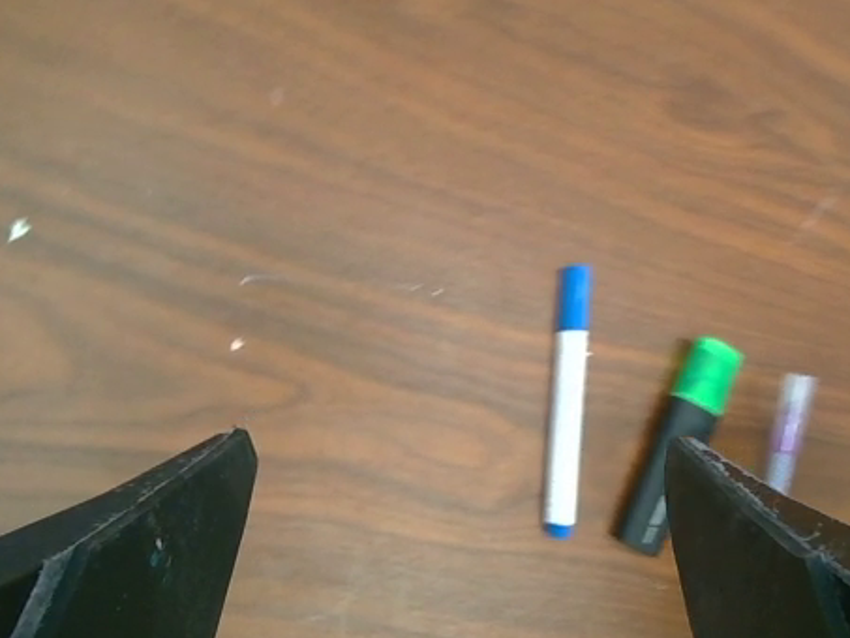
Prompt: Loading items starting from the right side of the image, is the green cap located at 706,376 loaded after or before the blue cap located at 578,274?
Response: before

Prompt: From the camera's view, which side of the blue cap located at 578,274 faces away from the green cap located at 706,376, left or right, so a sideways reach there won't hit the green cap located at 706,376?
Response: left

